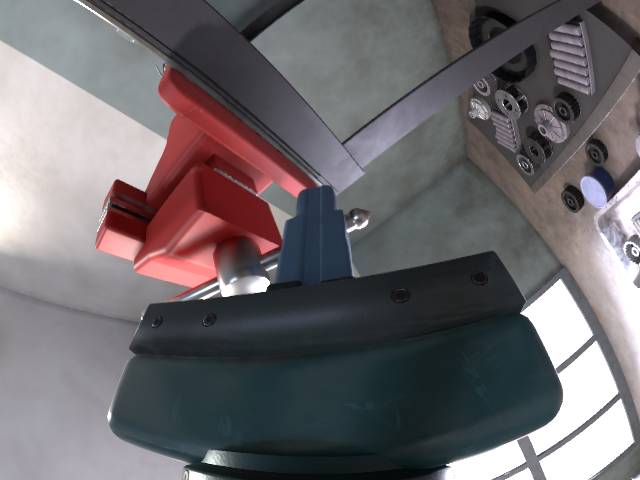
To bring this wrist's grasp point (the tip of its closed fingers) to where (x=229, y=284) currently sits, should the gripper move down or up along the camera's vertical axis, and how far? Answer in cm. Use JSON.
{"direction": "down", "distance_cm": 4.5}

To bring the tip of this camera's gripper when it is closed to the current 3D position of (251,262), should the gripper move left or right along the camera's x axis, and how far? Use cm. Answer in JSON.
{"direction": "left", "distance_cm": 3.6}

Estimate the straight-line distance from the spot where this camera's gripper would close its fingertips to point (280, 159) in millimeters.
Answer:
69

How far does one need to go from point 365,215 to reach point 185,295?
0.385 feet

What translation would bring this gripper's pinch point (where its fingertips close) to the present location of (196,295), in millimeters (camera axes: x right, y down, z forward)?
(-73, 55, -9)

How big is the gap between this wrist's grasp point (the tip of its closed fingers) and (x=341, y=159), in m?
0.11

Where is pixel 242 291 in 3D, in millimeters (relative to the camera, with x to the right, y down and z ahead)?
(-43, 29, 141)

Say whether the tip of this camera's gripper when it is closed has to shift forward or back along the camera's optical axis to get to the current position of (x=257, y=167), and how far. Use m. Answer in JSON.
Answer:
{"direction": "forward", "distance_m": 0.028}

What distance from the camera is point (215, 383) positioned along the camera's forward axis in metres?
0.05

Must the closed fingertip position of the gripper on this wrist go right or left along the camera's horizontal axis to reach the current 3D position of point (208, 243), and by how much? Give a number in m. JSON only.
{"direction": "left", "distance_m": 0.065}

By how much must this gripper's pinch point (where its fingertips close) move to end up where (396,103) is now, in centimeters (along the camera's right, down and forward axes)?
(7.3, -10.6, 6.7)

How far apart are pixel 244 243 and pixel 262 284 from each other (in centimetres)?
2.5

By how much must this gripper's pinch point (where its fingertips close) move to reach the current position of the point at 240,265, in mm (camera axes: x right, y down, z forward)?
(-41, 36, -16)

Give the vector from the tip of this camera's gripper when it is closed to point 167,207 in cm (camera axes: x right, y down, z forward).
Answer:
(-9.9, 0.1, 0.1)

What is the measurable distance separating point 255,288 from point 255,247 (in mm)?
24

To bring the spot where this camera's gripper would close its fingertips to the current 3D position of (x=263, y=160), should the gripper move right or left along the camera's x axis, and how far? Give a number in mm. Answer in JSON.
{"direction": "left", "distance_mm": 39}

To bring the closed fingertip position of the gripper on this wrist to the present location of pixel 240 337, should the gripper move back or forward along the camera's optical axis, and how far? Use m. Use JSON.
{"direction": "back", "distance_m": 0.092}

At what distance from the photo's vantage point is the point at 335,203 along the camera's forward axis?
131mm

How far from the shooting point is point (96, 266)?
1.15 meters

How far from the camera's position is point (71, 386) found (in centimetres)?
95.3
